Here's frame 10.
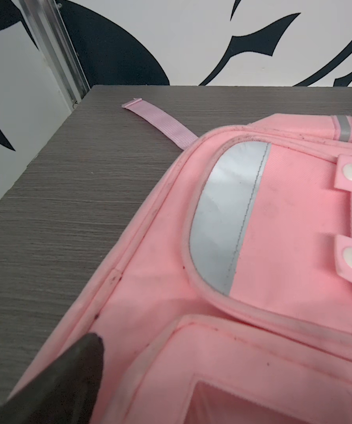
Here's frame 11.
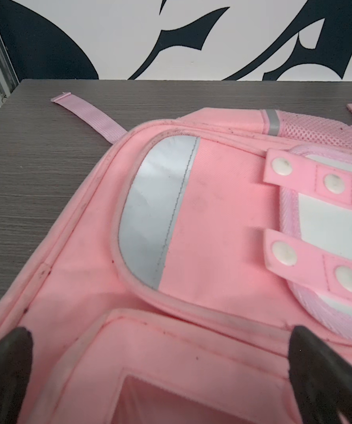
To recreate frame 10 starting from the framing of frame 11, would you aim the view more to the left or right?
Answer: left
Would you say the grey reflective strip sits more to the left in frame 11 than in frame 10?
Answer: yes
